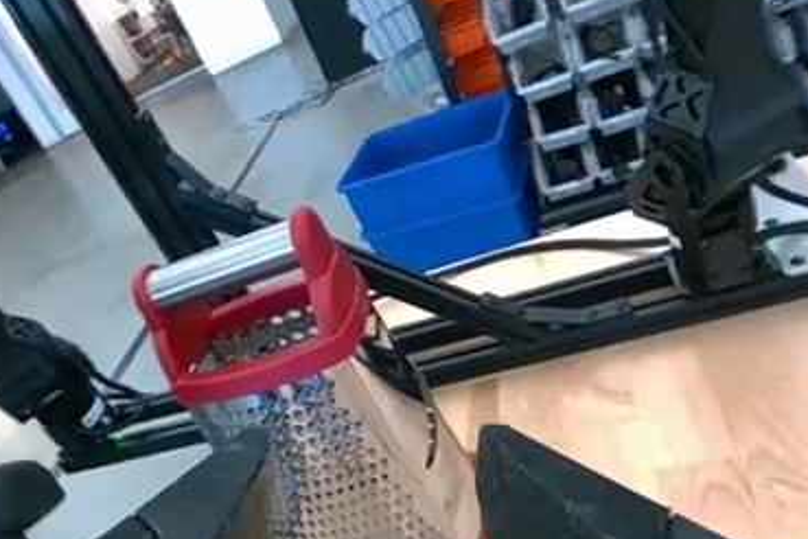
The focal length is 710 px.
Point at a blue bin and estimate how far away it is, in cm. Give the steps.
Position in the image: (439, 165)
Edges: (343, 193), (518, 141)
Size in the image = √((518 - 343)² + (193 - 141)²) = 183 px
Real size ≈ 54.7 cm
Depth = focal length · real size / size in the image = 710 · 54.7 / 183 = 212.2 cm
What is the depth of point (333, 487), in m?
0.406
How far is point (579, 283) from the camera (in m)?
0.576
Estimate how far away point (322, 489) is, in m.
0.408
